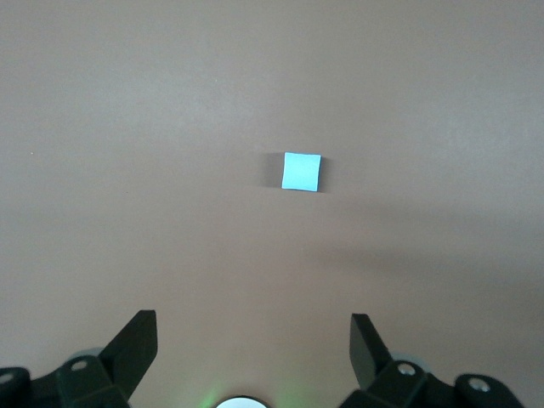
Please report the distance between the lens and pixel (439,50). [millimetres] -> Depth: 562 mm.
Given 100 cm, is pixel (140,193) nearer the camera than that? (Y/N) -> Y
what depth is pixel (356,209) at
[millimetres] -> 615 mm, roughly.
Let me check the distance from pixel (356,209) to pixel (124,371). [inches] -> Around 21.3 in.
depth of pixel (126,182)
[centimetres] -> I'd estimate 62.8 cm.
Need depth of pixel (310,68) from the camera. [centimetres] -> 57.8 cm.
